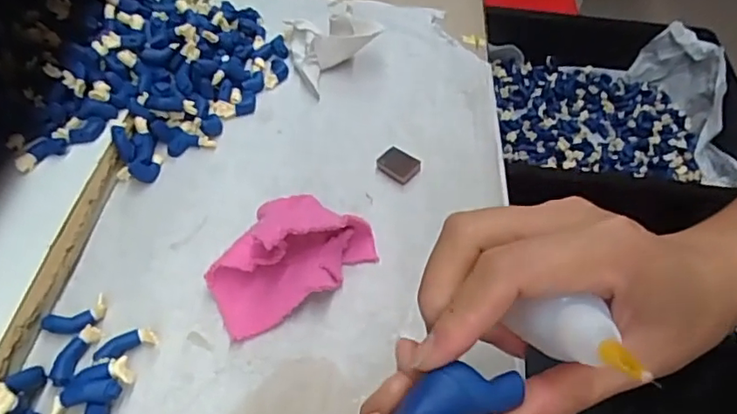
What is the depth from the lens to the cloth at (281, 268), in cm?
28.4
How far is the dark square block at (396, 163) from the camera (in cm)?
34.5
